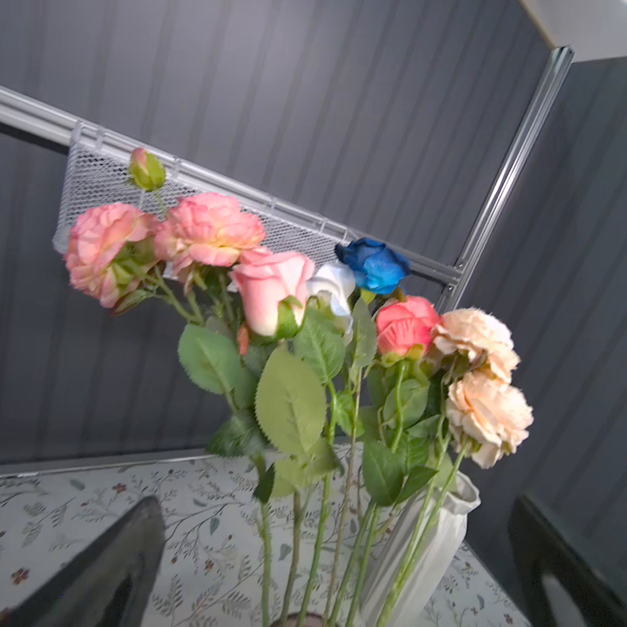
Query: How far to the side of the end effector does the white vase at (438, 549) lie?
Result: right by 13.5 cm
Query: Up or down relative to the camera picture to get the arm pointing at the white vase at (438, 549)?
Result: down
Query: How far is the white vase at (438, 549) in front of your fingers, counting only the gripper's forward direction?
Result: 21.4 cm
